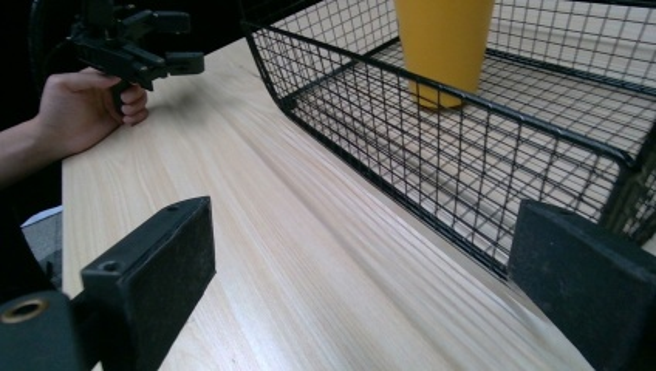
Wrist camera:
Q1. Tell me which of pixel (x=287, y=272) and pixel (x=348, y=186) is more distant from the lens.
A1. Pixel (x=348, y=186) is the farther one.

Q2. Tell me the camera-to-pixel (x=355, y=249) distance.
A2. About 22.3 cm from the camera.

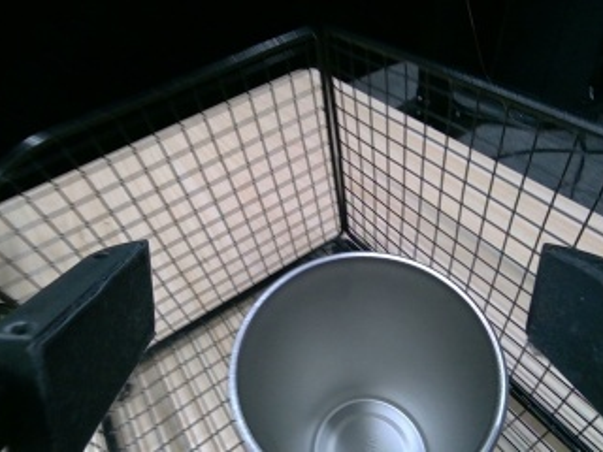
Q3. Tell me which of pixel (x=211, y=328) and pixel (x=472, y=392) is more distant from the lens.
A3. Pixel (x=211, y=328) is the farther one.

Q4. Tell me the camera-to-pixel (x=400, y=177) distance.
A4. About 36.4 cm from the camera.

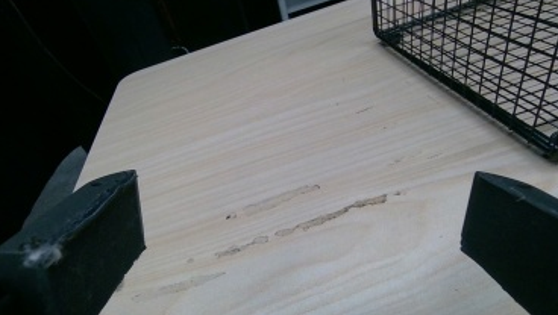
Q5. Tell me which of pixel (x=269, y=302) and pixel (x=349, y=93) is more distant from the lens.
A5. Pixel (x=349, y=93) is the farther one.

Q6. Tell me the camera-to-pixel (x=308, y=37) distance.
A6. About 39.3 cm from the camera.

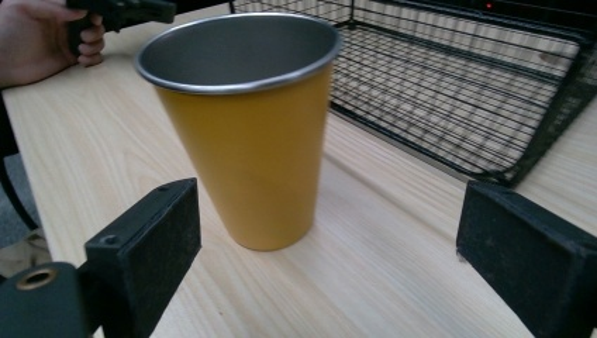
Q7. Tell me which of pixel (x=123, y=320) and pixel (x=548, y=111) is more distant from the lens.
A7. Pixel (x=548, y=111) is the farther one.

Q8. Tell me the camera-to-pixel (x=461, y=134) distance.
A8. About 25.4 cm from the camera.

